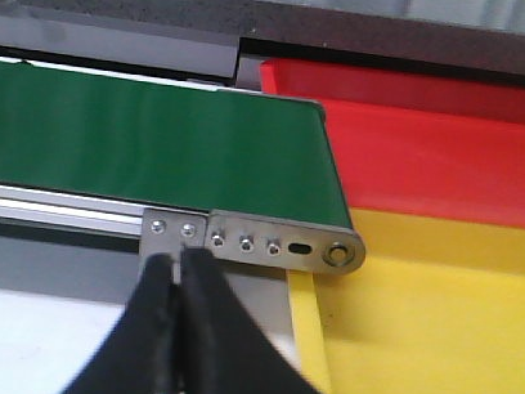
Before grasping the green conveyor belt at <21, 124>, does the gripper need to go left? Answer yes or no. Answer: Yes
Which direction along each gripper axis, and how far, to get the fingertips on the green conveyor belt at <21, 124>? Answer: Shift 9.6 centimetres left, 6.0 centimetres down and 25.9 centimetres forward.
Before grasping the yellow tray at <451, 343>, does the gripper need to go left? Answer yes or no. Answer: No
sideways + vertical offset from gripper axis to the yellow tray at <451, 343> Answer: To line the gripper up with the yellow tray at <451, 343> in its own frame, it should move 14.8 centimetres right and 16.3 centimetres down.
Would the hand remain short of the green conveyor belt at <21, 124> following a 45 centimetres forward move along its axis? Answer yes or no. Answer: No
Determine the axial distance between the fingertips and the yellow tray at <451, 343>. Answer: Around 19.1 centimetres to go.
